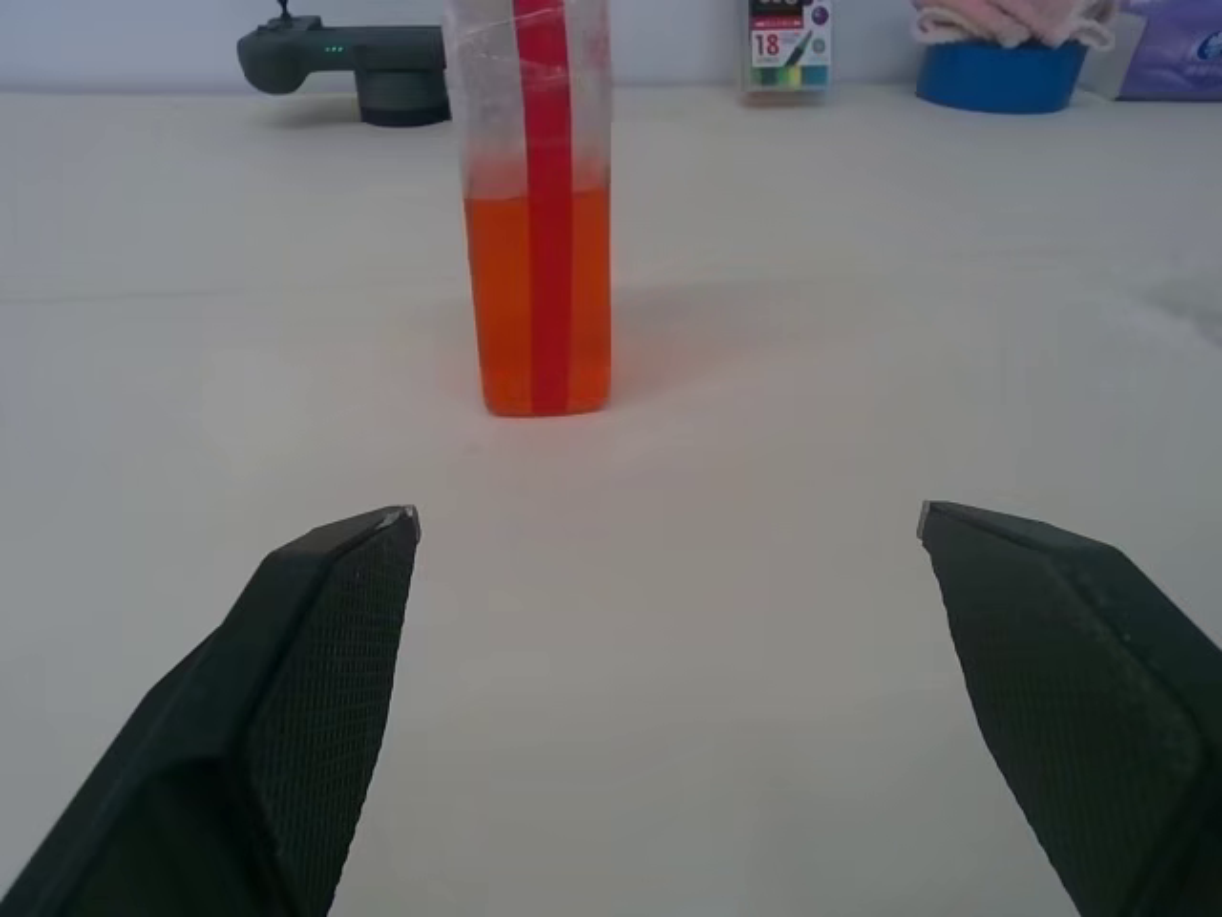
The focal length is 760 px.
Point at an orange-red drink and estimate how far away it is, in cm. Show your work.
Pixel: (541, 298)
Edge pixels: (465, 209), (608, 204)
Apparent size = sqrt((608 - 465)**2 + (209 - 204)**2) = 143 px
Physical size ~ 3.9 cm
Depth = focal length * physical size / apparent size = 760 * 3.9 / 143 = 20.7 cm
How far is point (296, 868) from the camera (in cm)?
6.4
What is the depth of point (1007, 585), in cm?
8.1
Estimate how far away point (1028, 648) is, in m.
0.077
